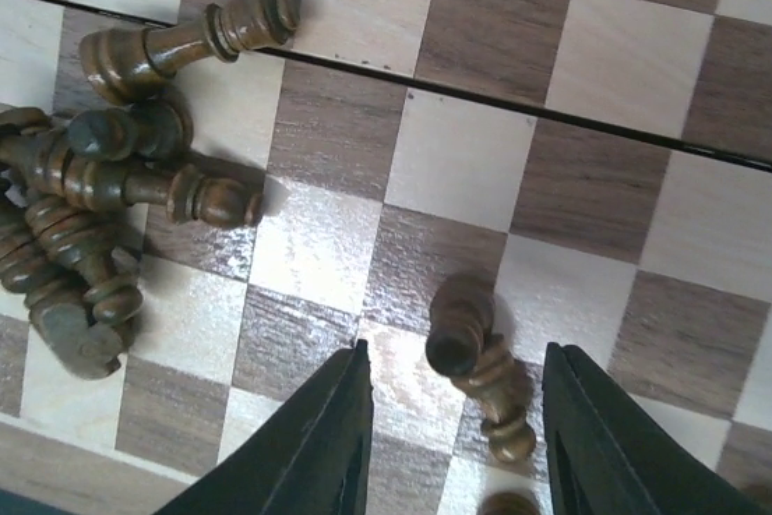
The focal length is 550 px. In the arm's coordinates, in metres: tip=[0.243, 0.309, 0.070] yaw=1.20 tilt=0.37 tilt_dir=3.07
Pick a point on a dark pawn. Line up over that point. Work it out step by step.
Dark pawn: at (461, 311)
Where the gripper would land: (463, 348)
Gap right in the image: about -0.001 m
Gap up in the image: about 0.004 m
Image right, in the arm's axes = (cos(yaw), sin(yaw)) = (cos(1.20), sin(1.20)) = (0.362, 0.932)
Image up, in the arm's axes = (-sin(yaw), cos(yaw)) = (-0.932, 0.362)
Move = gap right * image right + gap up * image up = -0.001 * (0.362, 0.932) + 0.004 * (-0.932, 0.362) = (-0.004, 0.001) m
Goal = tip + move = (0.243, 0.309) + (-0.004, 0.001) = (0.239, 0.310) m
Length of the move = sqrt((-0.004)^2 + 0.001^2) = 0.004 m
Lined up before moving (within 0.02 m)? 0.004 < 0.02, so yes
